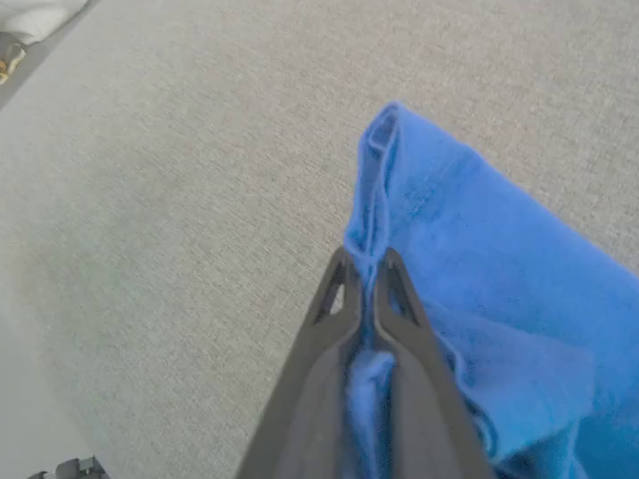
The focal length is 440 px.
How far away from the viewer does the surface at (280,236) sit?
23.9 centimetres

Which is nearer to the camera, would you say: the surface at (137,316) or the surface at (287,281)?
The surface at (287,281)

Identify whichever of the surface at (314,17) and the surface at (380,93) lies farther from the camera.
The surface at (314,17)

How far apart are the surface at (314,17) and the surface at (280,236) in real space, point to point?
16.5 centimetres

The surface at (601,12) — depth?
21.9 centimetres

What is the depth value of the surface at (360,92)?
25.3 centimetres

